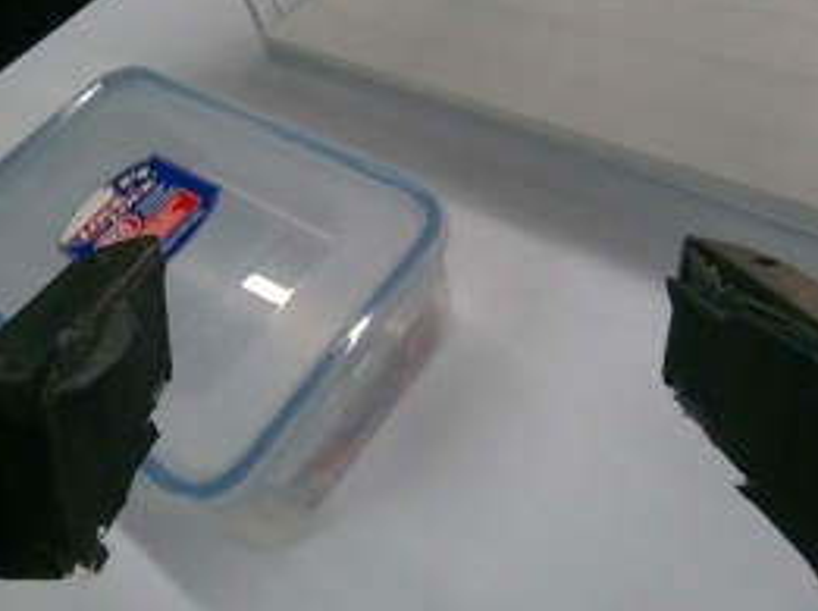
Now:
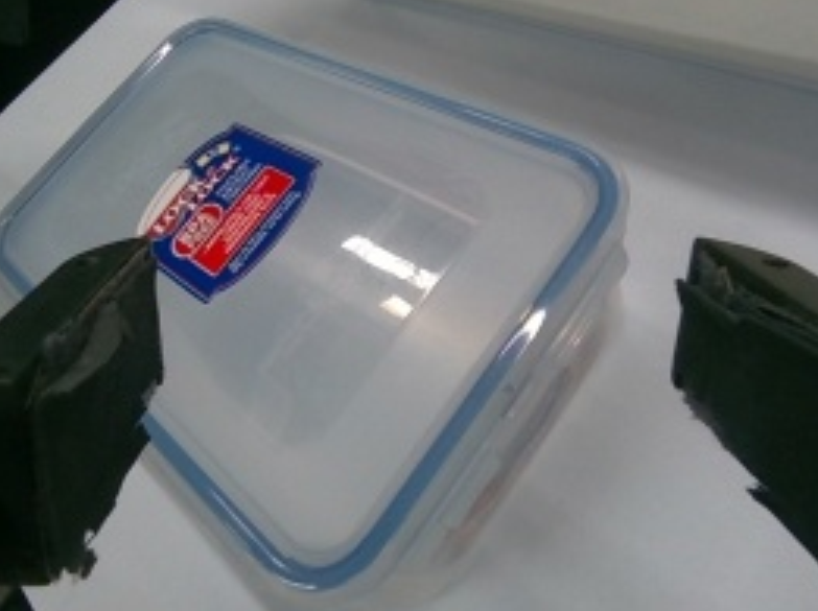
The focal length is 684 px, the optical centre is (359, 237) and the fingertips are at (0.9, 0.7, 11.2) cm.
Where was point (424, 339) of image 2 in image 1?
[289, 326]
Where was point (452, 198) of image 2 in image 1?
[318, 222]
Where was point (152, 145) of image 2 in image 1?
[80, 167]
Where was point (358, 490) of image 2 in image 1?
[233, 430]
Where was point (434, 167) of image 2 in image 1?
[307, 199]
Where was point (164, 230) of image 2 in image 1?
[88, 236]
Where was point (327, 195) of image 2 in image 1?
[223, 215]
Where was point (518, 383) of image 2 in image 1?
[358, 354]
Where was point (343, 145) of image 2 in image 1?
[239, 177]
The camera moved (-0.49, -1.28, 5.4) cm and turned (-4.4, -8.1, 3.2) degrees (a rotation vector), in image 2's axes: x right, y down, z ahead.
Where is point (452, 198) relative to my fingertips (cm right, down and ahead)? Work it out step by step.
Same point in image 1: (318, 222)
Lens distortion: small
Without the rotation = (318, 222) rotated by (4.4, 8.1, -3.2) degrees = (413, 169)
Parallax in x = 413 − 452 = -39 px
Pixels from centre = 413 − 359 = 54 px
Depth = (focal length × move right − pixels from centre × move ahead) / parallax = (684 × (-0.49) − 54 × 5.4) / (-39) = (-335.16 − 291.6) / (-39) = -626.76 / (-39) = 16.1 cm
Right of the camera = (x − centre x) × depth / focal length = (452 − 359) × 16.1 / 684 = 2.2 cm
Down from the camera = (y − centre y) × depth / focal length = (198 − 237) × 16.1 / 684 = -0.9 cm
From the fingertips = (right, down, depth) − fingertips = (2.2, -0.9, 16.1) − (0.9, 0.7, 11.2) = (1.3, -1.6, 4.9) cm
If I closed now, would that point be between the fingertips? no
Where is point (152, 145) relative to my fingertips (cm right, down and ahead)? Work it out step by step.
Same point in image 1: (80, 167)
Lens distortion: small
Without the rotation = (80, 167) rotated by (4.4, 8.1, -3.2) degrees = (180, 130)
Parallax in x = 180 − 152 = 28 px
Pixels from centre = 180 − 359 = -179 px
Depth = (focal length × move right − pixels from centre × move ahead) / parallax = (684 × (-0.49) − (-179) × 5.4) / 28 = (-335.16 − (-966.6)) / 28 = 631.44 / 28 = 22.6 cm
Right of the camera = (x − centre x) × depth / focal length = (152 − 359) × 22.6 / 684 = -6.8 cm
Down from the camera = (y − centre y) × depth / focal length = (145 − 237) × 22.6 / 684 = -3.0 cm
From the fingertips = (right, down, depth) − fingertips = (-6.8, -3.0, 22.6) − (0.9, 0.7, 11.2) = (-7.7, -3.7, 11.4) cm
If I closed now, would that point be between the fingertips? no
